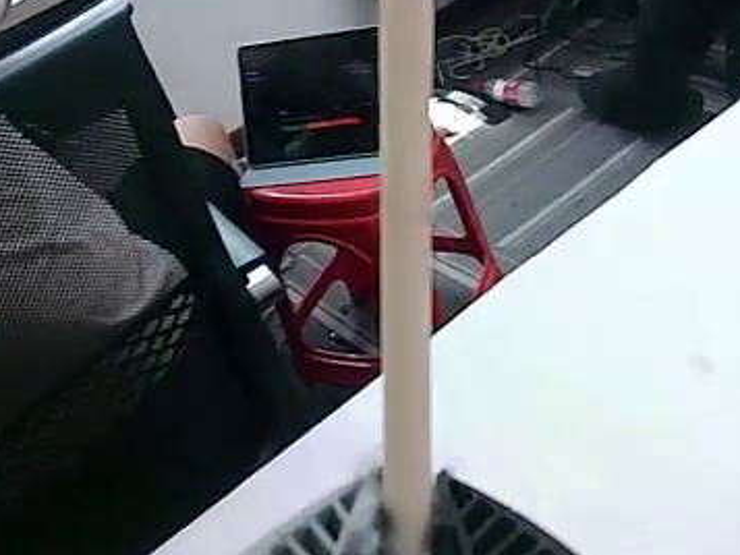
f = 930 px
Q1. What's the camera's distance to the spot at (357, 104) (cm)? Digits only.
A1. 154.0

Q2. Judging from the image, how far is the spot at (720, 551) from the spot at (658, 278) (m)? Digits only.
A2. 0.218

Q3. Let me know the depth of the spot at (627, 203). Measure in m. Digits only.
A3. 0.697

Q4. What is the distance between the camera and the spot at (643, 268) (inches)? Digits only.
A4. 25.0

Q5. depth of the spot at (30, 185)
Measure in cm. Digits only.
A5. 73.4

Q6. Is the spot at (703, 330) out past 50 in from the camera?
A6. no

